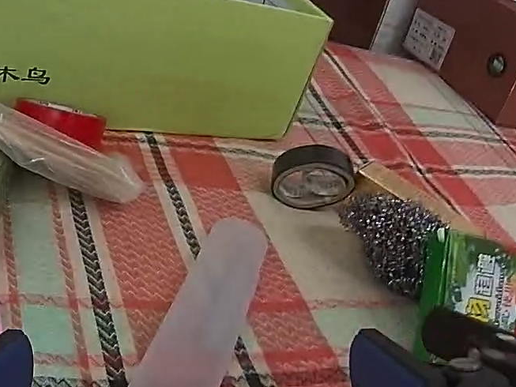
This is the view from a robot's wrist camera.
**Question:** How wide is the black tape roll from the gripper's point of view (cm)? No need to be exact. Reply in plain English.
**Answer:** About 4 centimetres across.

